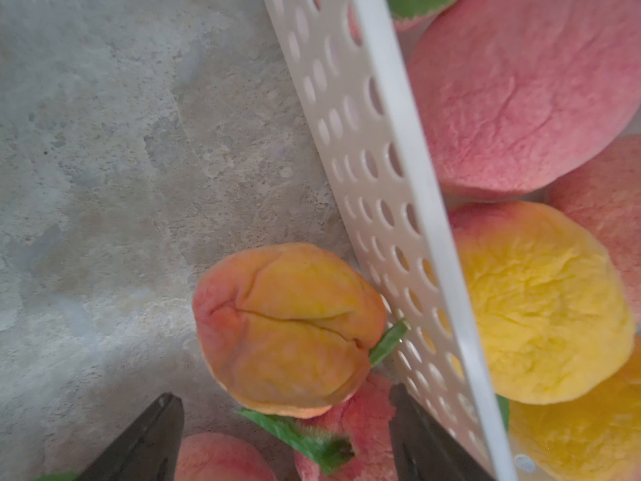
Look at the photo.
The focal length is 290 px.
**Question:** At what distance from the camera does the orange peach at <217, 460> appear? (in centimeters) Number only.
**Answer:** 11.7

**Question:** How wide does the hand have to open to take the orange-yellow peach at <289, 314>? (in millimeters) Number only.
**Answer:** 61

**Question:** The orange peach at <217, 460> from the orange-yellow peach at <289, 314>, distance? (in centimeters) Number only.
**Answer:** 7.2

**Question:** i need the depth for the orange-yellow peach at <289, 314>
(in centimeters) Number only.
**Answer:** 9.2

